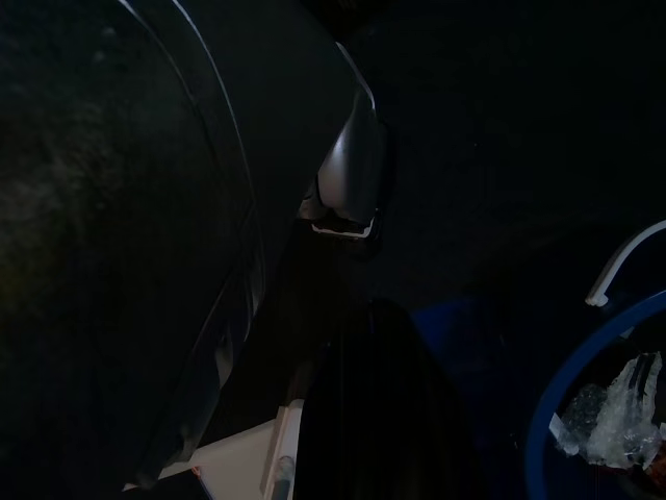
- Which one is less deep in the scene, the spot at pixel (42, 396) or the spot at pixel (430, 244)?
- the spot at pixel (42, 396)
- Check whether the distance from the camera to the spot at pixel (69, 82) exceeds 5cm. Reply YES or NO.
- YES
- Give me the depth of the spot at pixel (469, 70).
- 50.9cm
